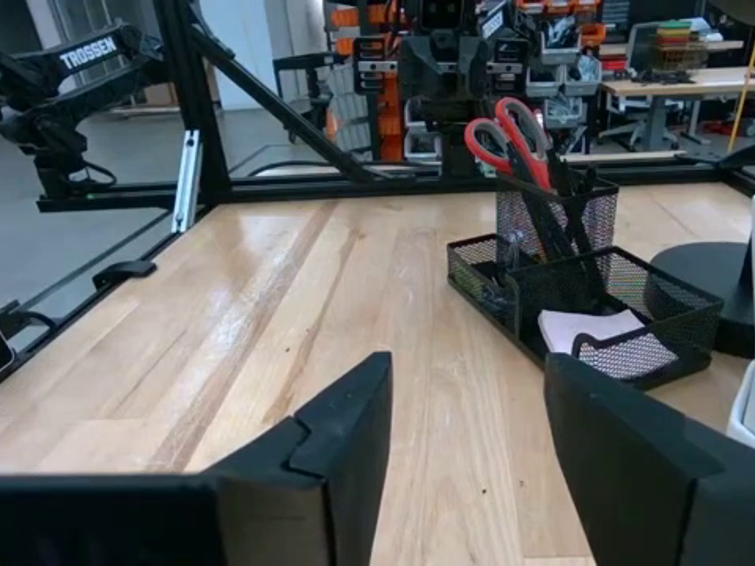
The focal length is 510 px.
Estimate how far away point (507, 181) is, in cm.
43.7
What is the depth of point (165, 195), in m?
0.748
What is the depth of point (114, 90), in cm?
71.6
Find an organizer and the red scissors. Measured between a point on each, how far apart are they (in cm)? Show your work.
Organizer: pixel (596, 283), depth ≈ 40.7 cm
Red scissors: pixel (513, 131), depth ≈ 44.0 cm
Gap across the image ≈ 14.5 cm
Depth gap = 44.0 - 40.7 = 3.3 cm
Straight-line distance = √(gap across the image² + depth gap²) = √(14.5² + 3.3²) = 14.9 cm
